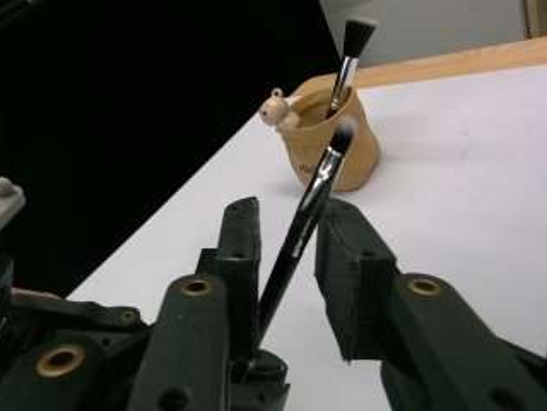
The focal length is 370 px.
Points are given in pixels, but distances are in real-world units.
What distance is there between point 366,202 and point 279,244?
0.282ft

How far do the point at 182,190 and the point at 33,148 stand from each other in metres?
0.698

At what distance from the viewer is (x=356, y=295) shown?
3.12 inches

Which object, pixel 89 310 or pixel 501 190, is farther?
pixel 501 190

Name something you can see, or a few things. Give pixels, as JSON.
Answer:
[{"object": "brush", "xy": [317, 184]}, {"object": "cup", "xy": [330, 142]}]

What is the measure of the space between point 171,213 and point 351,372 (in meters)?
0.344

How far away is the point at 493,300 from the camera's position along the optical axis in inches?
8.49

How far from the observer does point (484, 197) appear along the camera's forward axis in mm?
271

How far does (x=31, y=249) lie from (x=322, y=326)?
104.9 cm

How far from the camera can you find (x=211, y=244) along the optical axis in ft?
1.298

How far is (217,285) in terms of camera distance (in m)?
0.070

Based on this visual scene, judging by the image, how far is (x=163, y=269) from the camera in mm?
403

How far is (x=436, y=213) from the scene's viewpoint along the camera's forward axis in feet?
0.925

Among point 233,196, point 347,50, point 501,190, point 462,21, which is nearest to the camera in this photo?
point 501,190

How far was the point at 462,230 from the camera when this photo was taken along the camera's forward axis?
260 millimetres

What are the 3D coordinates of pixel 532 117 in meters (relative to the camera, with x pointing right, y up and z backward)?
(0.208, 0.071, -0.307)

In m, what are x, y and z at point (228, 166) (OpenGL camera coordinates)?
(-0.064, 0.054, -0.519)
